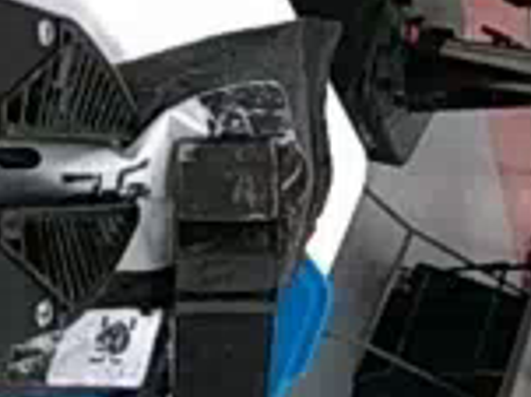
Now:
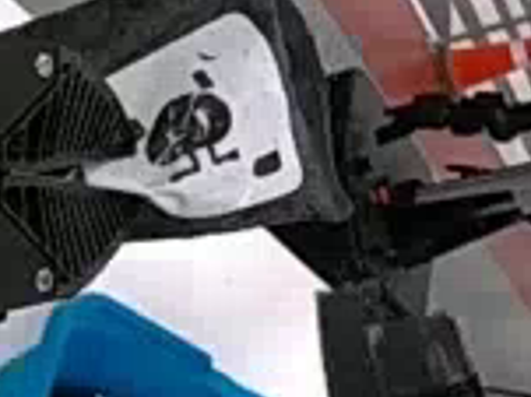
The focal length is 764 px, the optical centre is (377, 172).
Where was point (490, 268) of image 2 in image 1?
[482, 137]
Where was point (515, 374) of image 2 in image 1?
[467, 237]
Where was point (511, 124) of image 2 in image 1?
out of view
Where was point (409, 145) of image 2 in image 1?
out of view
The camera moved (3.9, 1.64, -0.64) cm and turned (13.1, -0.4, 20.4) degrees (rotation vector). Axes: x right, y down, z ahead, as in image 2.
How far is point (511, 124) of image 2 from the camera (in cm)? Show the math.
In image 1: out of view, so can't triangulate
Estimated depth ≈ 183.9 cm
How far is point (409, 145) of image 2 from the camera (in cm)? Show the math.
In image 1: out of view, so can't triangulate
Estimated depth ≈ 224.9 cm
